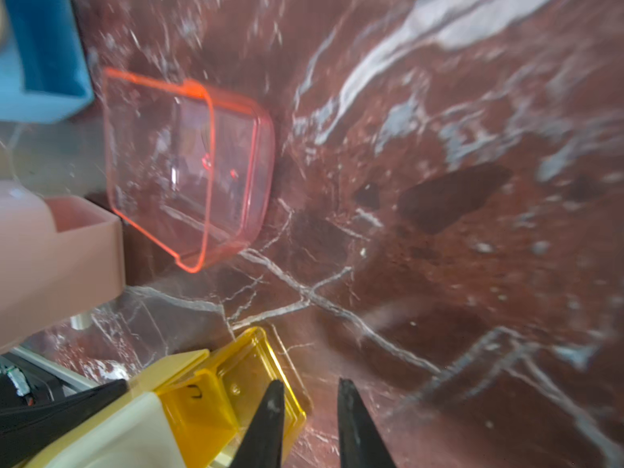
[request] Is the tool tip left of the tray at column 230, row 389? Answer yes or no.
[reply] no
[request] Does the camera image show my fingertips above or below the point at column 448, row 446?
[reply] above
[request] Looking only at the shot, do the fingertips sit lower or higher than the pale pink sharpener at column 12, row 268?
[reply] lower
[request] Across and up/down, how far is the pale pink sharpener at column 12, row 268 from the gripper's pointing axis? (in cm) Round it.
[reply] left: 14 centimetres / up: 2 centimetres
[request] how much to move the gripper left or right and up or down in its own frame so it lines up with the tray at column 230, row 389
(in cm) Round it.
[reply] left: 4 centimetres / down: 3 centimetres
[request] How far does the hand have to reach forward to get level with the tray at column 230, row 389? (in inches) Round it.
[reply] roughly 1 inch
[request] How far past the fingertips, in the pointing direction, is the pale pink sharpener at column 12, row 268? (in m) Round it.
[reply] roughly 0.04 metres
